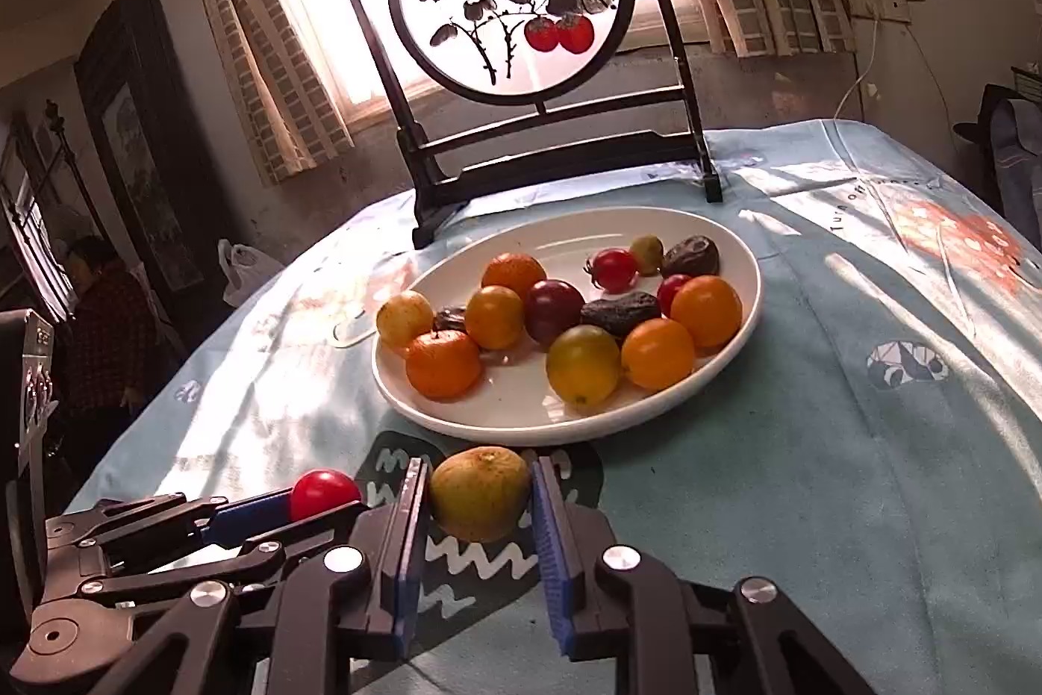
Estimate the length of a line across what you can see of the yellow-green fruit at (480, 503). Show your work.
Physical span ≈ 2.6 cm
Endpoints: (480, 446), (480, 543)
Apparent span = 543 - 446 = 97 px
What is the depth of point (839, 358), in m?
0.189
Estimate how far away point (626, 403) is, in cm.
22.2
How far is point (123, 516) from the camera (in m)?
0.136
